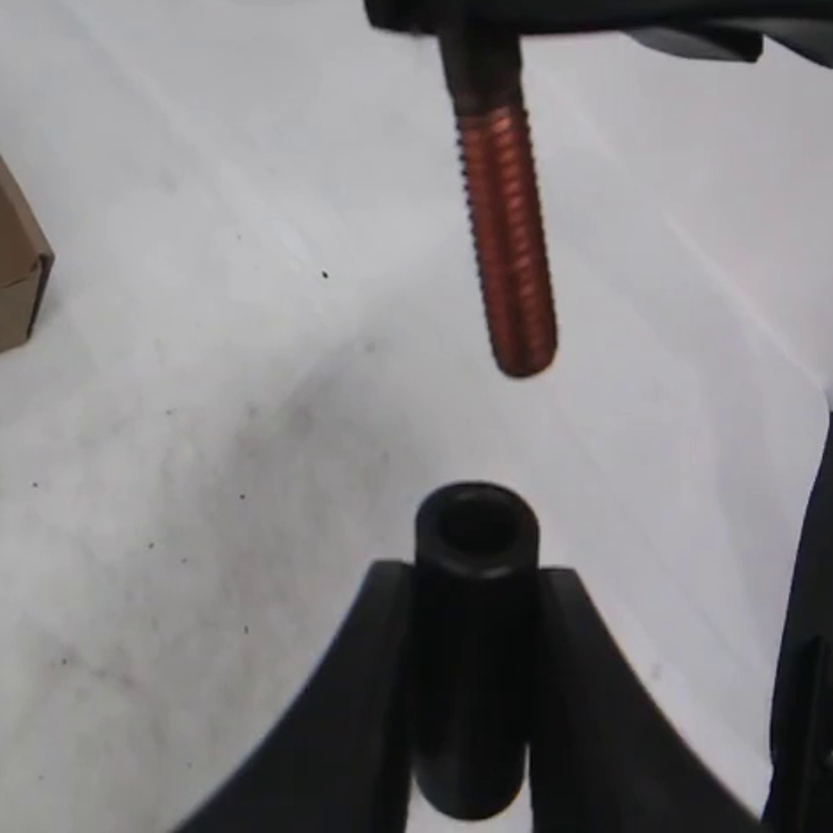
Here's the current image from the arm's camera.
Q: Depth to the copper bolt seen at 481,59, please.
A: 8.5 cm.
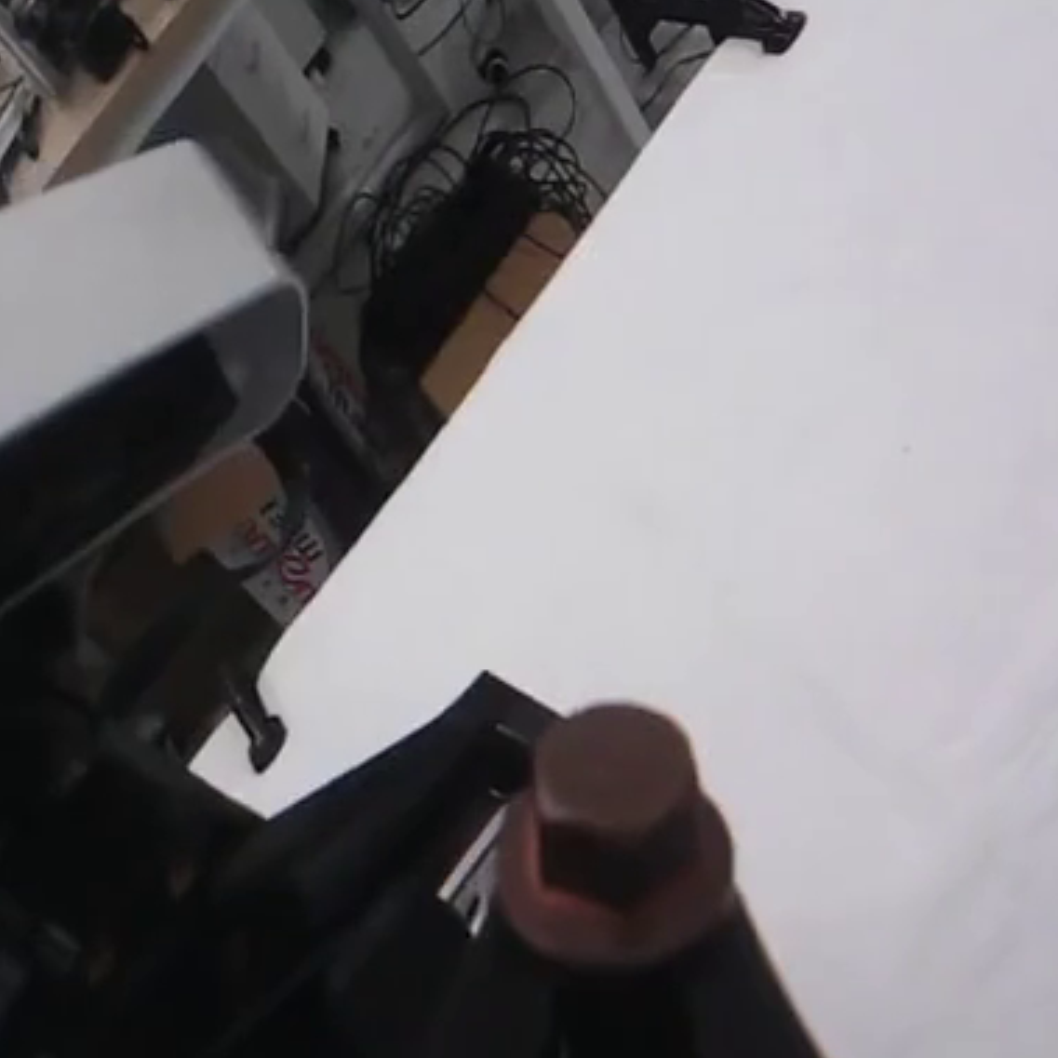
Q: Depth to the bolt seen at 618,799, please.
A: 9.9 cm.
